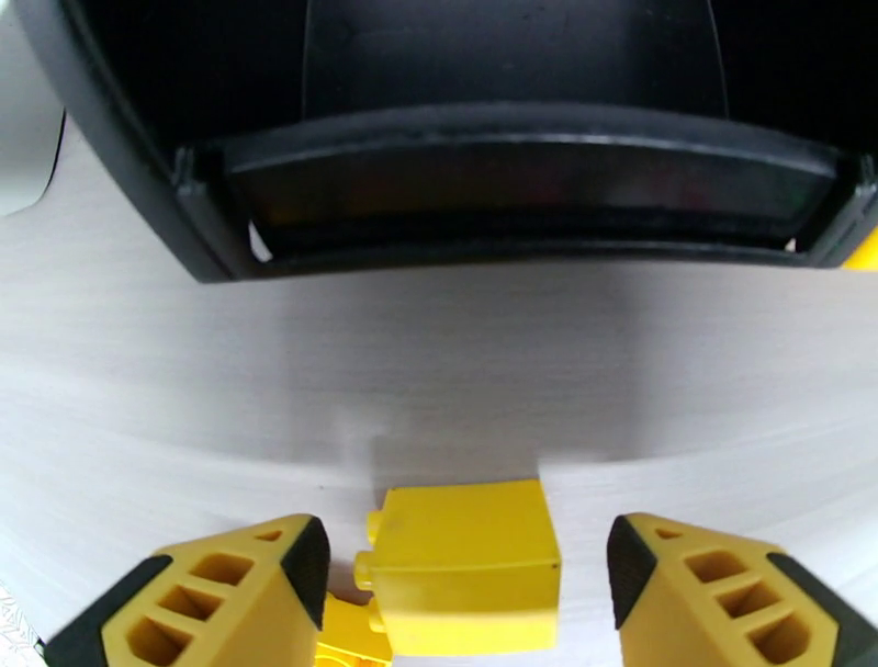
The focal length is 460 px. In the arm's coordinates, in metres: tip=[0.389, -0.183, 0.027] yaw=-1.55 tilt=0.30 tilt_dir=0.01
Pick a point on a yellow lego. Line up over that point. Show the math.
Yellow lego: at (473, 587)
Spot straight below the gripper: (464, 552)
Gap right in the image ≈ 0.001 m
Gap up in the image ≈ 0.002 m
Image right, in the arm's axes = (cos(yaw), sin(yaw)) = (cos(-1.55), sin(-1.55)) = (0.021, -1.000)
Image up, in the arm's axes = (-sin(yaw), cos(yaw)) = (1.000, 0.021)
Move = gap right * image right + gap up * image up = 0.001 * (0.021, -1.000) + 0.002 * (1.000, 0.021) = (0.002, -0.001) m
Target = tip + move = (0.389, -0.183) + (0.002, -0.001) = (0.391, -0.184) m
Distance to move = sqrt(0.002^2 + (-0.001)^2) = 0.002 m
Lined up already (within 0.02 m)? 0.002 < 0.02, so yes
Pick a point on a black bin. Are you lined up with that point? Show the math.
Black bin: at (132, 165)
Spot straight below the gripper: (464, 552)
Gap right in the image ≈ -0.039 m
Gap up in the image ≈ 0.074 m
Image right, in the arm's axes = (cos(yaw), sin(yaw)) = (cos(-1.55), sin(-1.55)) = (0.021, -1.000)
Image up, in the arm's axes = (-sin(yaw), cos(yaw)) = (1.000, 0.021)
Move = gap right * image right + gap up * image up = -0.039 * (0.021, -1.000) + 0.074 * (1.000, 0.021) = (0.073, 0.041) m
Target = tip + move = (0.389, -0.183) + (0.073, 0.041) = (0.462, -0.142) m
Distance to move = sqrt(0.073^2 + 0.041^2) = 0.084 m
Lined up (within 0.02 m)? 0.084 >= 0.02, so no
